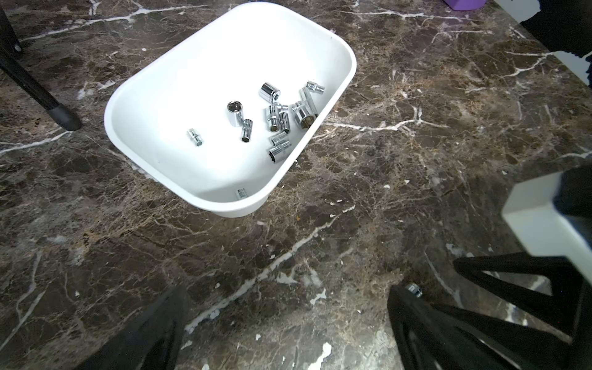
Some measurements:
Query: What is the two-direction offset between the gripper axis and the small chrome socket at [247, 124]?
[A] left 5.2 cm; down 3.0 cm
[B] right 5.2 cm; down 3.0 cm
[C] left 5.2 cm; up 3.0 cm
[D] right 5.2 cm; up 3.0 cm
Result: [C] left 5.2 cm; up 3.0 cm
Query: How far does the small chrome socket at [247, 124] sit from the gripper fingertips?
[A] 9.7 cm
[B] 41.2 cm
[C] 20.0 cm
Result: [C] 20.0 cm
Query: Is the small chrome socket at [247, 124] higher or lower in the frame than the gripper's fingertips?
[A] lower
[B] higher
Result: [B] higher
